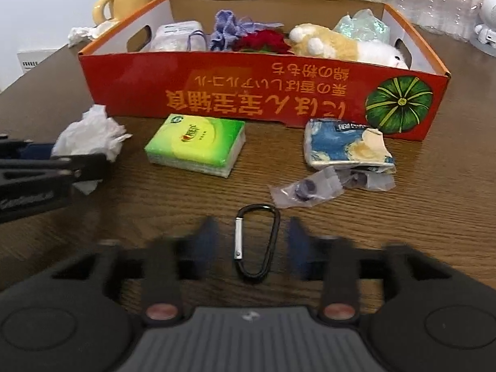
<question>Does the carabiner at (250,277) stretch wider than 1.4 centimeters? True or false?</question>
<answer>True</answer>
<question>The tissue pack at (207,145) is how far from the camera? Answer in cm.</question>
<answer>Estimated at 21.9 centimeters.</answer>
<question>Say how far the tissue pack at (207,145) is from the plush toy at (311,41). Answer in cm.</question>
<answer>Looks like 15.0 centimeters.</answer>
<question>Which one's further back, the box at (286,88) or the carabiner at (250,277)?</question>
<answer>That's the box.</answer>
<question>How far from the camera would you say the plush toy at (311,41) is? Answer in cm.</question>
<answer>The depth is 27.9 centimeters.</answer>
